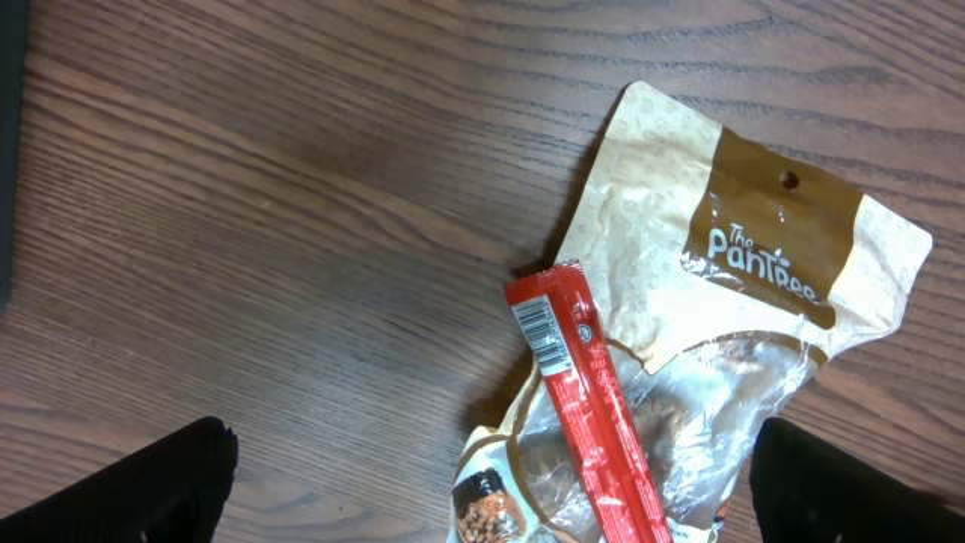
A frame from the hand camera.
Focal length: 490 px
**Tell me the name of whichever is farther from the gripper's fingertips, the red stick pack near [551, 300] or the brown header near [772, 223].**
the brown header

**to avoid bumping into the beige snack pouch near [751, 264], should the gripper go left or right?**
left

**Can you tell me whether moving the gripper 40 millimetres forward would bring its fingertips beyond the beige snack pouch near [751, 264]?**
no

